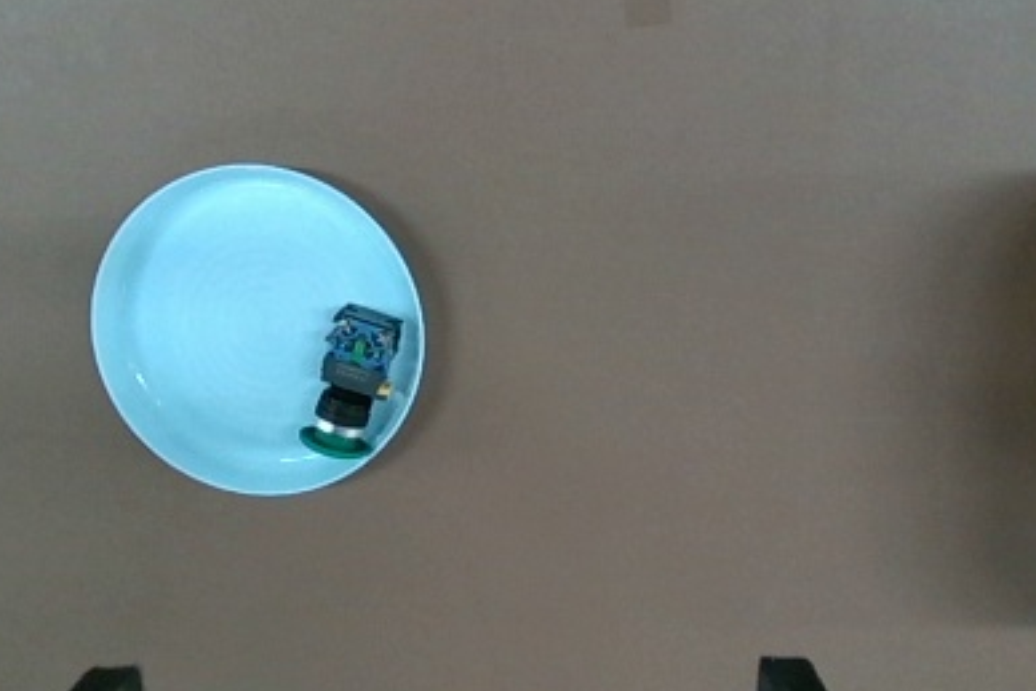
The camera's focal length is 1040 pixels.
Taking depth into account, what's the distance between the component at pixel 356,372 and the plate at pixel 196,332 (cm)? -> 10 centimeters
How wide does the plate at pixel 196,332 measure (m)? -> 0.19 meters
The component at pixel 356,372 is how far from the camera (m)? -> 0.55 meters
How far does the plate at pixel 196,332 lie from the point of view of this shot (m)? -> 0.58 meters
